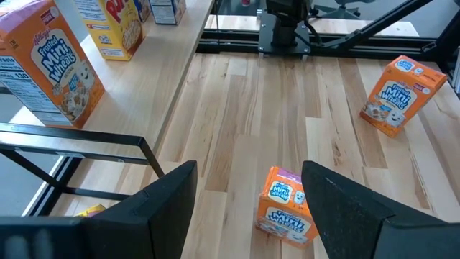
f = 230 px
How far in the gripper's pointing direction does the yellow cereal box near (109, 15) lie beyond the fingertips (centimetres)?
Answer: 23.7 cm
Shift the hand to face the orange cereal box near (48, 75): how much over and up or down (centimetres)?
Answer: 19.0 cm left, 3.0 cm up
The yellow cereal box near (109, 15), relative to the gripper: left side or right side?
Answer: left
